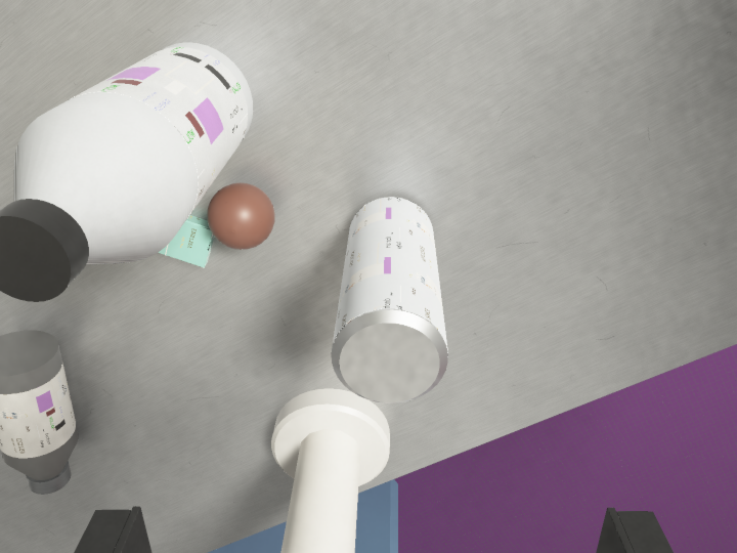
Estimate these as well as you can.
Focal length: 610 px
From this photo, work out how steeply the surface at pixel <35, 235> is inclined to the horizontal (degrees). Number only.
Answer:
0
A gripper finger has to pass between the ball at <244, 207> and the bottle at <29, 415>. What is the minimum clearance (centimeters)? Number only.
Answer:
15
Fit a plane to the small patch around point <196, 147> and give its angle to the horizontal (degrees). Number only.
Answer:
90
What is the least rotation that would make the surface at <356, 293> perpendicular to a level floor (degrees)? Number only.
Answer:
0
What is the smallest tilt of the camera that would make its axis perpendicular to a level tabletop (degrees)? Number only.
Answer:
30
